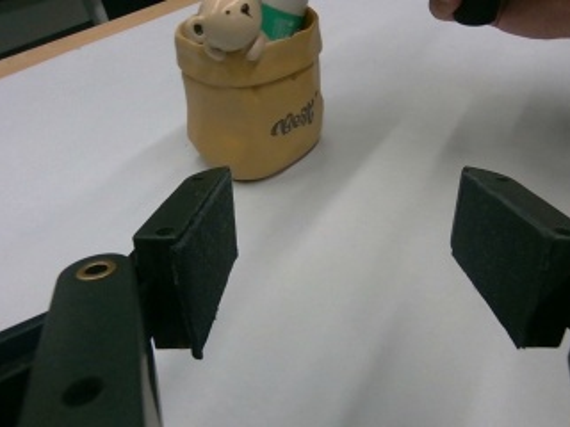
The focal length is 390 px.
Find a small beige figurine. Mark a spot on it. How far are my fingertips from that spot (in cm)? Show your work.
Where the fingertips would meet: at (335, 197), depth ≈ 10.8 cm
Small beige figurine: at (223, 27), depth ≈ 16.4 cm
Forward = object depth − fingertip depth = 16.4 − 10.8 = 5.6 cm
Right of the fingertips ≈ -4.5 cm
Down from the fingertips ≈ -7.5 cm
Distance = √(forward² + right² + down²) = √(5.6² + (-4.5)² + (-7.5)²) = 10.4 cm
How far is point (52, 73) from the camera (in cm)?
34.4
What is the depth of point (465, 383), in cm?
14.8
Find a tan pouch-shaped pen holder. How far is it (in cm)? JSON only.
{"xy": [253, 100], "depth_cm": 19.8}
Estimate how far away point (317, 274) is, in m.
0.19
